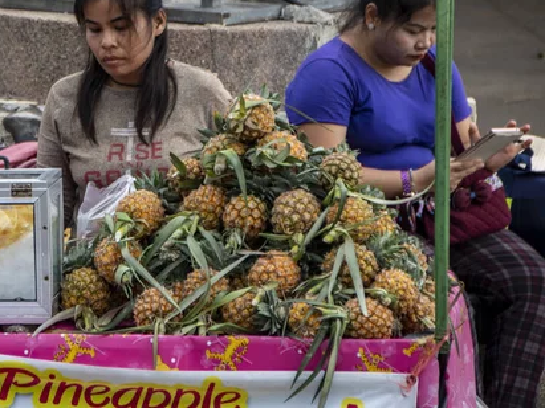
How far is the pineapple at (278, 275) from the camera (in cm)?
487.5
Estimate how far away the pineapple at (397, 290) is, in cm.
484.1
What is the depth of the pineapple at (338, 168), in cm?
512.0
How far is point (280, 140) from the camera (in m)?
5.158
